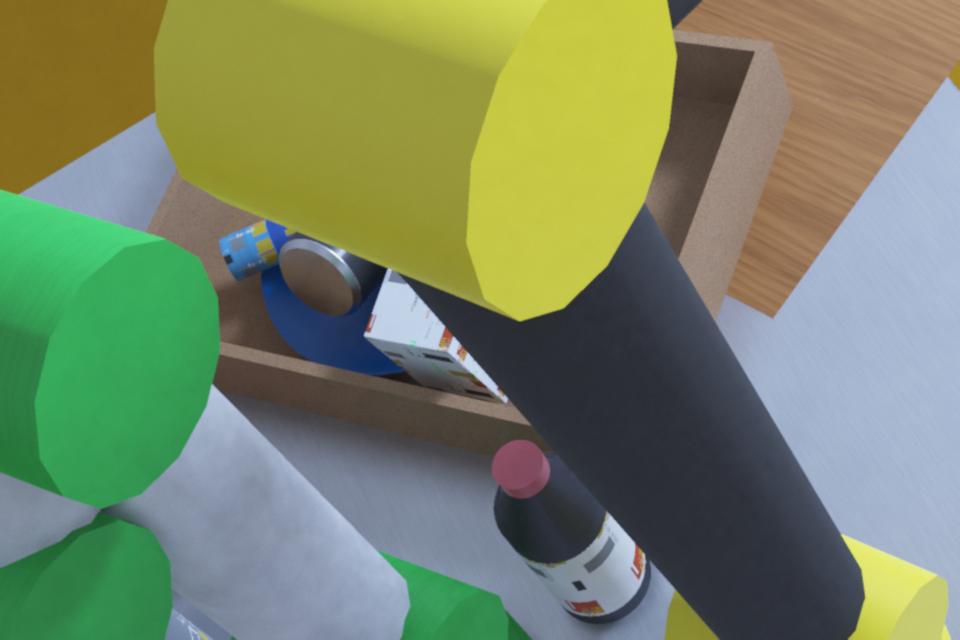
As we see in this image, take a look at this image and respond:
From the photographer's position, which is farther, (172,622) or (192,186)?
(192,186)

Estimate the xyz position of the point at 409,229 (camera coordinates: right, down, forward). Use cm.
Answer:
(-1.9, -2.5, 53.5)

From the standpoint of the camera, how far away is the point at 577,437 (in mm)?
719

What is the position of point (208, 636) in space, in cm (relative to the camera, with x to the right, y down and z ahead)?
(-17.8, 20.7, 128.1)

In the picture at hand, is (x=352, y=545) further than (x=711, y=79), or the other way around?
(x=711, y=79)

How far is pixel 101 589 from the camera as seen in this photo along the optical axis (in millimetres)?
840

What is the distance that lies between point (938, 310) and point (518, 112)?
0.779 m

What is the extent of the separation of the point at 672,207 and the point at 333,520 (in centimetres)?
44.6

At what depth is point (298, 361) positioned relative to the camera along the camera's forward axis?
4.248 ft

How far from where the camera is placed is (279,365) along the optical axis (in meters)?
1.298

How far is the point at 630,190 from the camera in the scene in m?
0.589

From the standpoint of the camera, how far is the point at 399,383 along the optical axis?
1.261 meters

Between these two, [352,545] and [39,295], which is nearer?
[39,295]

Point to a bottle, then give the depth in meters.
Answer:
(567, 535), 1.113 meters

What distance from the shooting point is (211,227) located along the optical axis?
4.742ft

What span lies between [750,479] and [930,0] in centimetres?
65.9

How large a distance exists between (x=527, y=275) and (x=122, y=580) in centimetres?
36.4

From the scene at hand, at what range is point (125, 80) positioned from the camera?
266.0 centimetres
